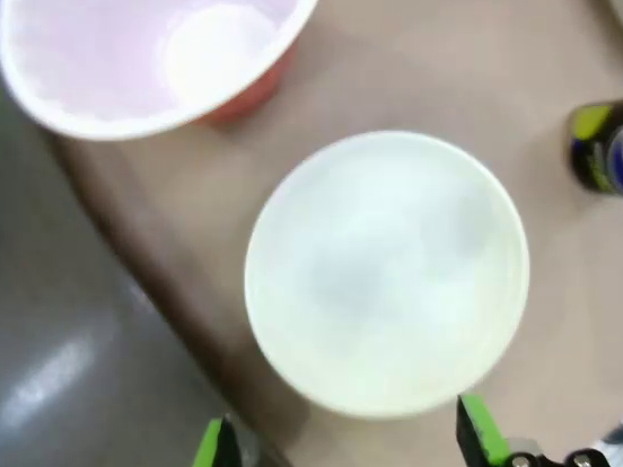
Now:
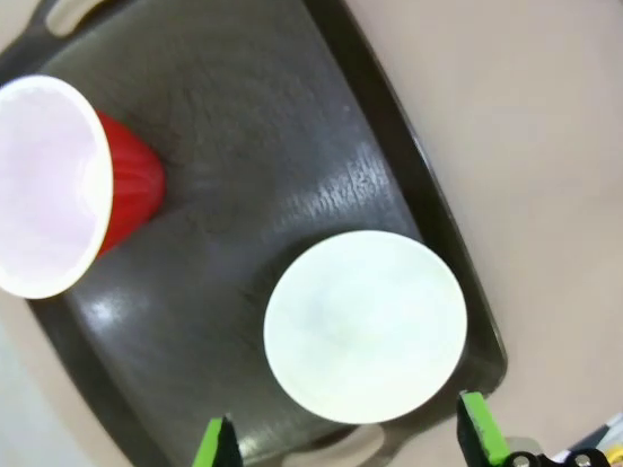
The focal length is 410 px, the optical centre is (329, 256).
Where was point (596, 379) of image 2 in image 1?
hidden
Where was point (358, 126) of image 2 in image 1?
[58, 195]
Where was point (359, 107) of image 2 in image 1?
[56, 172]
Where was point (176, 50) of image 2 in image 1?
out of view
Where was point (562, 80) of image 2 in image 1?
[339, 46]
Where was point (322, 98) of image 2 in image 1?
[24, 171]
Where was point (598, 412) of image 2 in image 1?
out of view
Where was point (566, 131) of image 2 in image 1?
[352, 123]
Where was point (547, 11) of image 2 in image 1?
out of view
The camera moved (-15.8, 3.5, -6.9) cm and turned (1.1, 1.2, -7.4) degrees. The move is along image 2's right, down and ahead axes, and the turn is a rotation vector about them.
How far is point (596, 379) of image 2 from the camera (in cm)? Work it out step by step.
In image 1: hidden, so can't triangulate
Depth ≈ 29.5 cm
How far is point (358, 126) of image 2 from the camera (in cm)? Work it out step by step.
In image 1: (58, 195)
Lens distortion: too large to triangulate
Depth ≈ 24.7 cm
